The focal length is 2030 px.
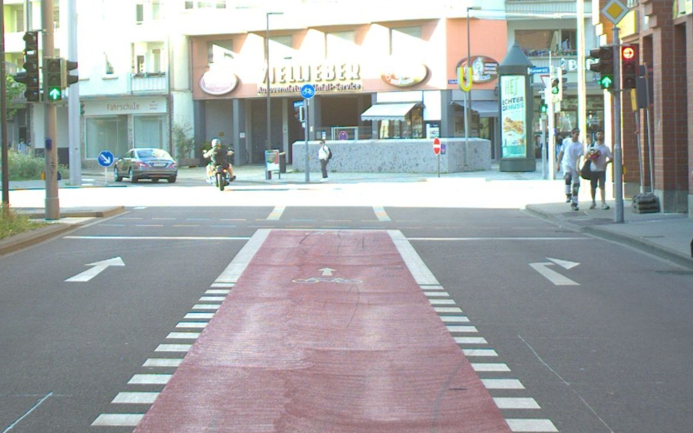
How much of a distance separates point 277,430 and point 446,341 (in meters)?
5.19

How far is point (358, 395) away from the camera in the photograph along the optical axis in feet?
40.5

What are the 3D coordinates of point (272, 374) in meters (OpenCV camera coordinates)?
(-0.49, 1.03, 13.32)

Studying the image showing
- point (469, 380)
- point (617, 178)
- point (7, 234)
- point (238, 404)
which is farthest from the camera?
point (617, 178)

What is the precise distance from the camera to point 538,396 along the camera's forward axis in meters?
12.5

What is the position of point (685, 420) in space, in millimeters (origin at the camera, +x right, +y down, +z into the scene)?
(1883, 1124, 11273)

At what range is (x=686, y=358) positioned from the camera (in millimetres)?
14881

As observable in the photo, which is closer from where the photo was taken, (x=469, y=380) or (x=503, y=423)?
(x=503, y=423)

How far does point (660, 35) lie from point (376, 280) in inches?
902

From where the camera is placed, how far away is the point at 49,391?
12.4 m

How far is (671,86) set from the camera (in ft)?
134

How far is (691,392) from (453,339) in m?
3.56

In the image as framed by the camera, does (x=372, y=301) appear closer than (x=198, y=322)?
No

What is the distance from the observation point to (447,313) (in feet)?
61.1

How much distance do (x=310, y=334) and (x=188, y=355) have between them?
1.90 m

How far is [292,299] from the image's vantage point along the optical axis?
1995 cm

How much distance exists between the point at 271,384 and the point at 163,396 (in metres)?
0.94

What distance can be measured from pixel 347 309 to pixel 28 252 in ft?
31.4

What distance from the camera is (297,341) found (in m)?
15.6

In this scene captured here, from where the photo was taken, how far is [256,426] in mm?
10853

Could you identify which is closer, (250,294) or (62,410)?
(62,410)

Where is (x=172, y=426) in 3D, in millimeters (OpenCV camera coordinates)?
(-939, 1122, 10955)

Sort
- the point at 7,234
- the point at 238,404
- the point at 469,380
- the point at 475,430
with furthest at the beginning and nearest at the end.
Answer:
1. the point at 7,234
2. the point at 469,380
3. the point at 238,404
4. the point at 475,430
